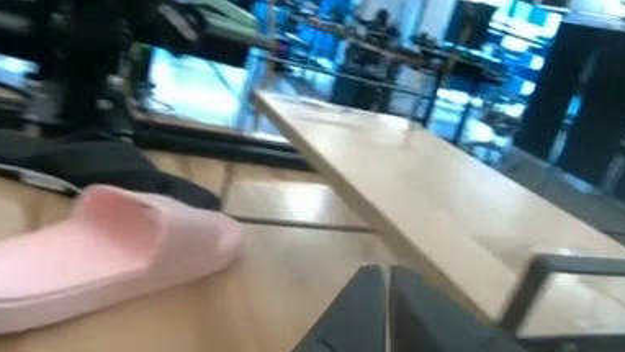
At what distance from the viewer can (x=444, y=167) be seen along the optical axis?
453 mm

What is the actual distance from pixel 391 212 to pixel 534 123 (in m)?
4.27

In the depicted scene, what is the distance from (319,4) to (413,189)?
452.4 cm

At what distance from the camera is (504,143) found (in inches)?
168.36

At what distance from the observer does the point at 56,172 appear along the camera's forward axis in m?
0.54

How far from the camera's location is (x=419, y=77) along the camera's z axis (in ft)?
13.71

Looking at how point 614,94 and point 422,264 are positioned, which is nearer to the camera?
point 422,264

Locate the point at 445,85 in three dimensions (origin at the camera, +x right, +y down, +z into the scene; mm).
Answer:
(1066, -713, 4189)

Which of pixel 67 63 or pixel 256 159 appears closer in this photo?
pixel 67 63

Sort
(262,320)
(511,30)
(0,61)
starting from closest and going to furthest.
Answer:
(262,320) → (0,61) → (511,30)

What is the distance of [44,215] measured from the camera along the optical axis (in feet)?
1.62

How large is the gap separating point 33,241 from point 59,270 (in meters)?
0.04

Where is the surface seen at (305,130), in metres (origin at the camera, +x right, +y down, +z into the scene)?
(-0.005, -0.038, 0.451)

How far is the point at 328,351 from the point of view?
68 millimetres

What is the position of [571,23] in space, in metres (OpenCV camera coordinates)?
(1.967, -1.150, 3.927)

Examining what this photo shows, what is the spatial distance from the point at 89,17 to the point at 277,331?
44.3 centimetres

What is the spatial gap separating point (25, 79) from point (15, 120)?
0.17m

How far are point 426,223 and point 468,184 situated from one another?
130 mm

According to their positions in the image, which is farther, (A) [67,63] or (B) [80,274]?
(A) [67,63]

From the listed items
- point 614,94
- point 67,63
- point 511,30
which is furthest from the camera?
point 511,30

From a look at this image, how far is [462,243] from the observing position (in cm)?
28.8

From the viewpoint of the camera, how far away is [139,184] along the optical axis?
54.5 centimetres

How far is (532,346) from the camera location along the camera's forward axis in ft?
0.66
